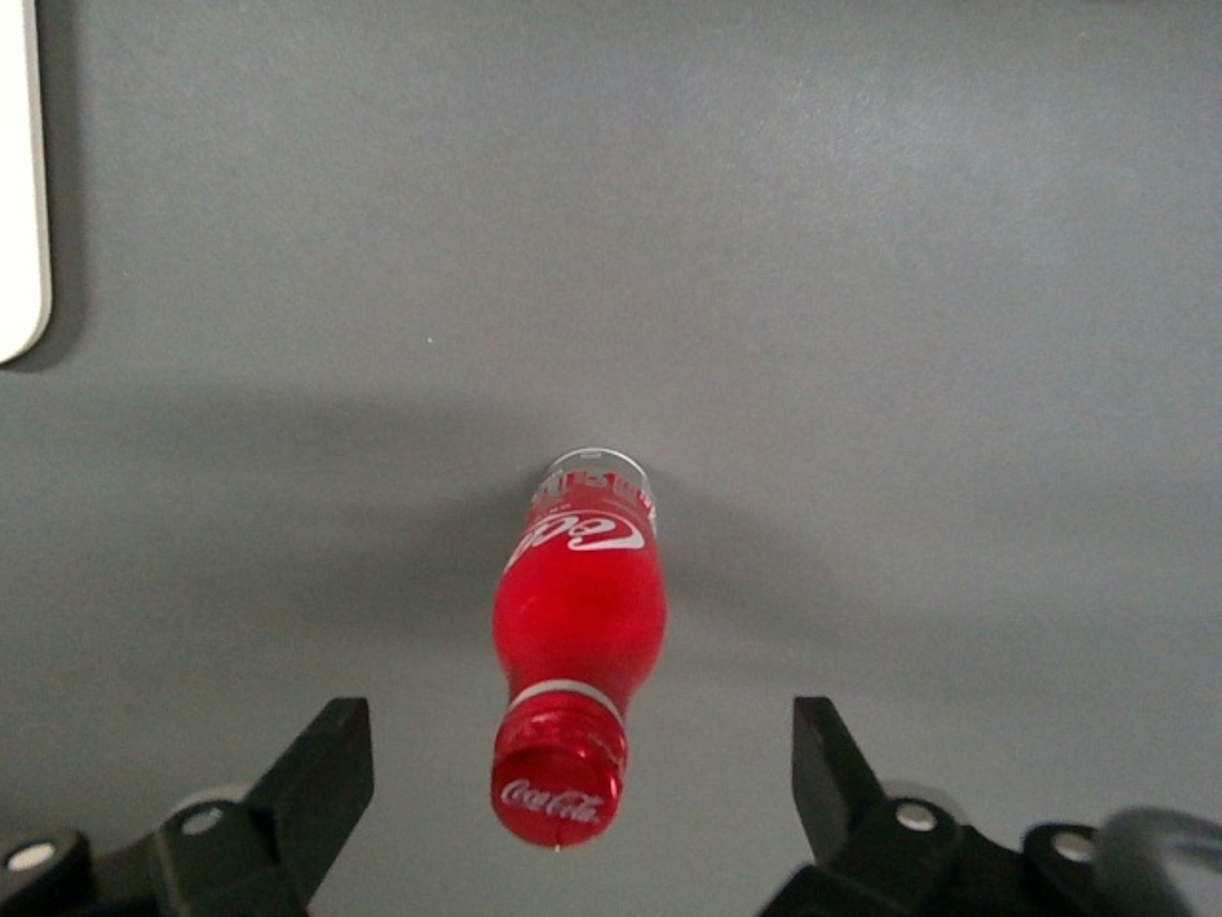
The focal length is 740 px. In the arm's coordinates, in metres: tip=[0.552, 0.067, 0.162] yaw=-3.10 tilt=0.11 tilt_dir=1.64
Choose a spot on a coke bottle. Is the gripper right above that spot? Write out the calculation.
Coke bottle: at (581, 640)
Going straight down, the gripper lands at: (574, 712)
Error right in the picture ~ 0.001 m
Error up in the picture ~ 0.006 m
Picture right, in the arm's axes = (cos(yaw), sin(yaw)) = (cos(-3.10), sin(-3.10)) = (-0.999, -0.042)
Picture up, in the arm's axes = (-sin(yaw), cos(yaw)) = (0.042, -0.999)
Move = error right * picture right + error up * picture up = 0.001 * (-0.999, -0.042) + 0.006 * (0.042, -0.999) = (-0.001, -0.006) m
Target = tip + move = (0.552, 0.067) + (-0.001, -0.006) = (0.551, 0.061) m
Distance to move = sqrt((-0.001)**2 + (-0.006)**2) = 0.006 m
Lined up (within 0.02 m)? 0.006 < 0.02, so yes
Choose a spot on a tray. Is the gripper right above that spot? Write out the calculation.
Tray: at (18, 191)
Going straight down, the gripper lands at: (574, 712)
Error right in the picture ~ -0.223 m
Error up in the picture ~ 0.128 m
Picture right, in the arm's axes = (cos(yaw), sin(yaw)) = (cos(-3.10), sin(-3.10)) = (-0.999, -0.042)
Picture up, in the arm's axes = (-sin(yaw), cos(yaw)) = (0.042, -0.999)
Move = error right * picture right + error up * picture up = -0.223 * (-0.999, -0.042) + 0.128 * (0.042, -0.999) = (0.228, -0.119) m
Target = tip + move = (0.552, 0.067) + (0.228, -0.119) = (0.780, -0.052) m
Distance to move = sqrt(0.228**2 + (-0.119)**2) = 0.257 m
Lined up (within 0.02 m)? 0.257 >= 0.02, so no
